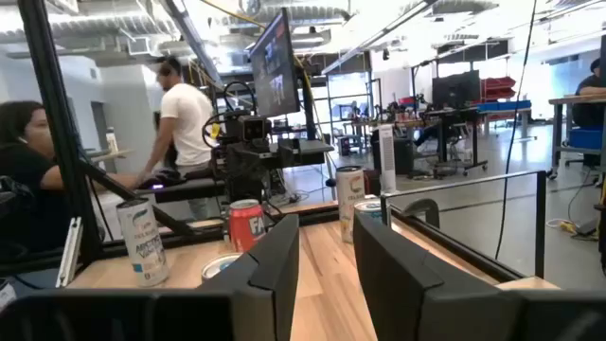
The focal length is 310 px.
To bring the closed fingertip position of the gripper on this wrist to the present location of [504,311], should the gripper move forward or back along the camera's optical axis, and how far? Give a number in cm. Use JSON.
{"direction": "back", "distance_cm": 7.0}

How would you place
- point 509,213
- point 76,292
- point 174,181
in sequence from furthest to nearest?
point 509,213
point 174,181
point 76,292

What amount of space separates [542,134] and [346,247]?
19.229 ft

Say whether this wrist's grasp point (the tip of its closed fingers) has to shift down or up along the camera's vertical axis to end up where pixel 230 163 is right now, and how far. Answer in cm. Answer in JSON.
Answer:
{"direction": "up", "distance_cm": 3.5}

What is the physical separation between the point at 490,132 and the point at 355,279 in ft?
20.74

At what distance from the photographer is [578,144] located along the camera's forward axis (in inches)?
128.21

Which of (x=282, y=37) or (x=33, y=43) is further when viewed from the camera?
(x=282, y=37)

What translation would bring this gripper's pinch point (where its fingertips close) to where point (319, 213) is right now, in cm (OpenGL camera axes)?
(4.0, -9.2, -71.9)

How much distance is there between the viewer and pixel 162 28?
13.122 ft

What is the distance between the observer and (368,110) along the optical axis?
5.40 metres

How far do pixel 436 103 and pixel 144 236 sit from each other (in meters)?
4.72

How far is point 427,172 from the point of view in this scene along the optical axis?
182.05 inches

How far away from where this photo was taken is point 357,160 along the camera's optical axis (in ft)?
16.56

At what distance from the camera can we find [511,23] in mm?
4902

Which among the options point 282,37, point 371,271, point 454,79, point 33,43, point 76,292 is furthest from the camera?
point 454,79

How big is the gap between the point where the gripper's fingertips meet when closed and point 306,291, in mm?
417

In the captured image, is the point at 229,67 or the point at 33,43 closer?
the point at 33,43

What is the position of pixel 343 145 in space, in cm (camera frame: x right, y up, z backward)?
(74.5, 47.5, -541.1)

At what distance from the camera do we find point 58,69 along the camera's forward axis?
0.65 m

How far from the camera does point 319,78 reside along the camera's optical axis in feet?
17.24

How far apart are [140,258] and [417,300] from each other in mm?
579

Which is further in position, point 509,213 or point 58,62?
point 509,213

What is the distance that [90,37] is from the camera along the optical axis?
4.02 metres

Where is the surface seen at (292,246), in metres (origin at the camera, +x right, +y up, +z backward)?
(-0.002, -0.019, -0.080)

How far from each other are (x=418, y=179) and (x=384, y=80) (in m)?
1.95

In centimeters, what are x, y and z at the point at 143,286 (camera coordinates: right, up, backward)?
(-28.3, -20.5, -55.0)

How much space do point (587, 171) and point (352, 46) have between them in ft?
12.20
